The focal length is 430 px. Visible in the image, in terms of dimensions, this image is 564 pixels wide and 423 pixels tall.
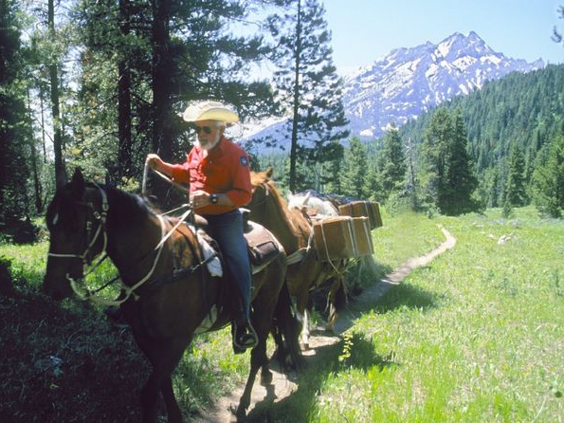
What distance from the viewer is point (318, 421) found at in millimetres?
5263

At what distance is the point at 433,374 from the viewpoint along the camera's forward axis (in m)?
6.51

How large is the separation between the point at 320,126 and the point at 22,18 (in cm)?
2251

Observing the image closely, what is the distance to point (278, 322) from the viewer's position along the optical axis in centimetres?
705

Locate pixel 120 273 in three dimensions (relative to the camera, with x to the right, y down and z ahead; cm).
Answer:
(-158, 61, 421)

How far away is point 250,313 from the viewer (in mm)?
6136

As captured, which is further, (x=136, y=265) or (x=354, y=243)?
(x=354, y=243)

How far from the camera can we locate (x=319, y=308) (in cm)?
1127

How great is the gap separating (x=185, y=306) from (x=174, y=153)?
953cm

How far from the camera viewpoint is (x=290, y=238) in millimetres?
7444

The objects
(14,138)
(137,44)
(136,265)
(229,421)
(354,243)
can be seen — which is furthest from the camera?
(14,138)

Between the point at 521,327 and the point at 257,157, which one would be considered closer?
the point at 521,327

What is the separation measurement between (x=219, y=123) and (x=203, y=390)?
376 cm

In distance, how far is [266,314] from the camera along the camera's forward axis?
6.17 meters

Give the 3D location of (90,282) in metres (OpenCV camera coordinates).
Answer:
(-4.38, 1.61, 9.81)

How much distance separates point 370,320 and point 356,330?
1041 mm

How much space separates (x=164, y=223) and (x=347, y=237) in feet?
15.2

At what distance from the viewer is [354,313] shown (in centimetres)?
1111

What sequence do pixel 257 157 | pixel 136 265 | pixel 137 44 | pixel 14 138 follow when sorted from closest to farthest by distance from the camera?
pixel 136 265 < pixel 137 44 < pixel 257 157 < pixel 14 138

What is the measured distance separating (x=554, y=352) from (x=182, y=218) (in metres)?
7.20

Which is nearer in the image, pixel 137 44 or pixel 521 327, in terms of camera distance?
pixel 521 327

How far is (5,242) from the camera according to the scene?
50.6ft

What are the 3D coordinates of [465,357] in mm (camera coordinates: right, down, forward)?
(3189, 2523, 7397)
